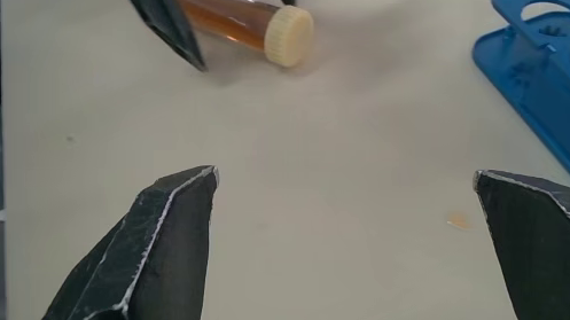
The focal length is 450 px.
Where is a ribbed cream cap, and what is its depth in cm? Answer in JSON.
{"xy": [289, 34], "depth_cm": 25.5}
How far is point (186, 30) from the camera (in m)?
0.255
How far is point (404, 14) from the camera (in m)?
0.302
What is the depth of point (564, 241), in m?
0.070
